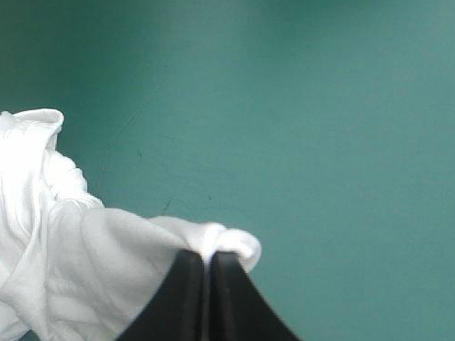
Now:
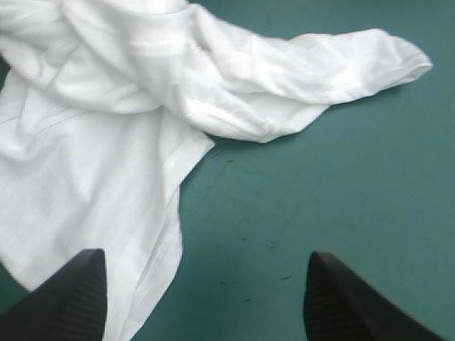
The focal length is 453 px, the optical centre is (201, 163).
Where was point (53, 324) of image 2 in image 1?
on the gripper
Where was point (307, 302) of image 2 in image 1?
on the gripper
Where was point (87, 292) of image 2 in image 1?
on the gripper
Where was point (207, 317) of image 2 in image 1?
out of view
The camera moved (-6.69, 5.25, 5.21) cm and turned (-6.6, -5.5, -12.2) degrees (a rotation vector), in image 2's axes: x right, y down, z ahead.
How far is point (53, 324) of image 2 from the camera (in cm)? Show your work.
Same point in image 1: it moves with the camera, so can't triangulate
Estimated depth ≈ 8.4 cm
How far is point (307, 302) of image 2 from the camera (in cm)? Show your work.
Same point in image 1: it moves with the camera, so can't triangulate
Estimated depth ≈ 11.9 cm
